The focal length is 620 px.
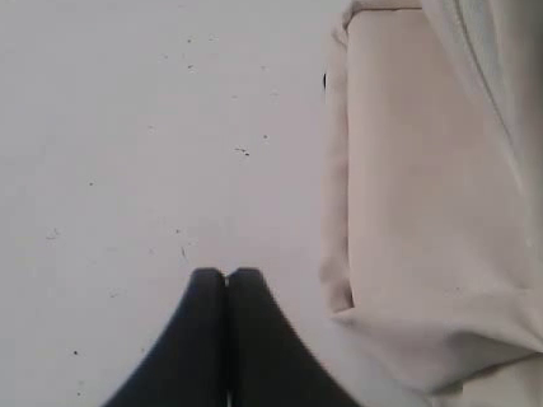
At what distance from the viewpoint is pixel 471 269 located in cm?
21.8

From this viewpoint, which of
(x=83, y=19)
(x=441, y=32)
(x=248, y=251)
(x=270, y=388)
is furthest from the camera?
(x=83, y=19)

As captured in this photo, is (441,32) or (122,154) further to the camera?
(122,154)

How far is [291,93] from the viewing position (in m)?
0.340

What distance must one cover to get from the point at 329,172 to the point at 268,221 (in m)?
0.037

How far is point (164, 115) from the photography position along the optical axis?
0.330 m

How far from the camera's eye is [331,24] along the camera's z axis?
38.3cm

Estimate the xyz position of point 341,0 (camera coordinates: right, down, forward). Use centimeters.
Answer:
(4.5, -13.1, 40.2)

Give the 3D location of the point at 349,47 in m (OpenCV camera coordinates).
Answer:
(0.042, -0.084, 0.336)

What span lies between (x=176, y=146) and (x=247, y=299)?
0.220 meters

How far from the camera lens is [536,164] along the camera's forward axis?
159 mm

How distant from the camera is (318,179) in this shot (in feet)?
0.967

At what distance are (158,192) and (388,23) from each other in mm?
150

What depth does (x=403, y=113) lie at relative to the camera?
283 mm

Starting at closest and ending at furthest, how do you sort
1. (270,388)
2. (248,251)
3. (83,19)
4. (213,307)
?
(270,388) → (213,307) → (248,251) → (83,19)

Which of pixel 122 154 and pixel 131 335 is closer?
pixel 131 335

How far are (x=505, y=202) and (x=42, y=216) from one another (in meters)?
0.196

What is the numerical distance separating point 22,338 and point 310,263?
4.70 inches

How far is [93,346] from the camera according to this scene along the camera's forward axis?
9.63 inches

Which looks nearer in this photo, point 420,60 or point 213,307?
point 213,307

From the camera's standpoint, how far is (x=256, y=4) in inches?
15.86

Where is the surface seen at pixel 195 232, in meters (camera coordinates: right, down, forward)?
(-0.034, 0.013, 0.278)
